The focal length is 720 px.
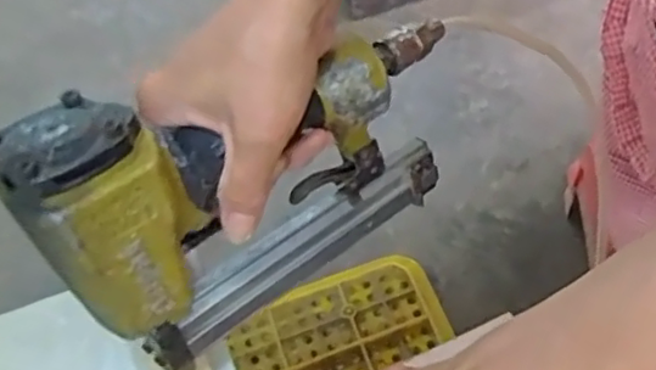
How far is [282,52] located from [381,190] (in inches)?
5.82

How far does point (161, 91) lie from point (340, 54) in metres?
0.093

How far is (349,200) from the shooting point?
45.1 centimetres

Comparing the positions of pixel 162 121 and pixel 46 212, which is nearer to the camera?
pixel 46 212

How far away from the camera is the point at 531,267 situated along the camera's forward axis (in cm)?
123.4

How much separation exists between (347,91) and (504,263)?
939 mm

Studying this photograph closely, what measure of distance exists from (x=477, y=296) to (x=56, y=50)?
121.1cm

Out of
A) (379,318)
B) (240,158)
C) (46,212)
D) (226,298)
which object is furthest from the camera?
(379,318)

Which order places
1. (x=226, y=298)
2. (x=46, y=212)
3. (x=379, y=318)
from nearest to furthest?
1. (x=46, y=212)
2. (x=226, y=298)
3. (x=379, y=318)

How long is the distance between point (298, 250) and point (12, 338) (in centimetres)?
19.5

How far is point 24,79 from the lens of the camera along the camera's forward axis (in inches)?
72.03

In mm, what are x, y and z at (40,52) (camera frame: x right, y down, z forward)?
(-658, -302, 1881)

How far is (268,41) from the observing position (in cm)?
33.9

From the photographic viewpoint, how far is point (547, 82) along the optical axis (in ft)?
5.119

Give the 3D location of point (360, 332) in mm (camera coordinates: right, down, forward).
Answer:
(43, 186, 894)

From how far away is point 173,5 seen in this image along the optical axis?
1874 millimetres

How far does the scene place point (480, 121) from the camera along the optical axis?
5.041 ft

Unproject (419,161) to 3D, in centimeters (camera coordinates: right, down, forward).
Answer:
(6.2, -1.5, 47.7)

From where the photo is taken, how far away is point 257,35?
0.339 meters

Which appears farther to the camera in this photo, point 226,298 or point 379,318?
point 379,318

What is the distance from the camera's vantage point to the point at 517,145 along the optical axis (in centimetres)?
147.0

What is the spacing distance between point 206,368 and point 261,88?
182 millimetres
